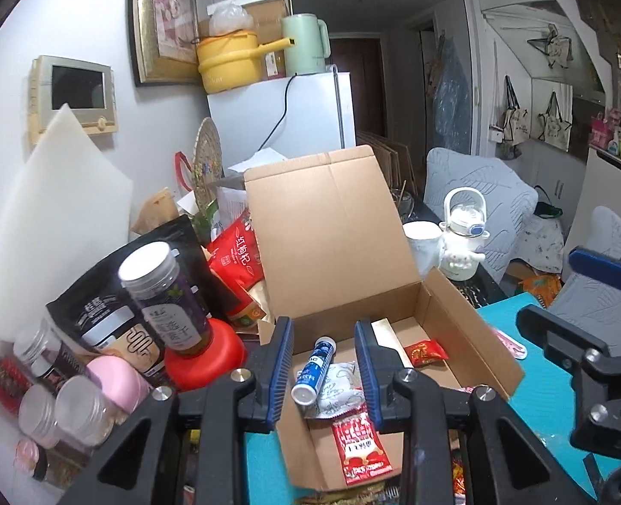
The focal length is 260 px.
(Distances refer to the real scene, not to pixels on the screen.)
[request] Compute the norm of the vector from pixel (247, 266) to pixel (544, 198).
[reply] 2183 mm
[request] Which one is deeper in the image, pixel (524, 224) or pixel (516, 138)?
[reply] Pixel (516, 138)
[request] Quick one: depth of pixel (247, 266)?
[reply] 466 mm
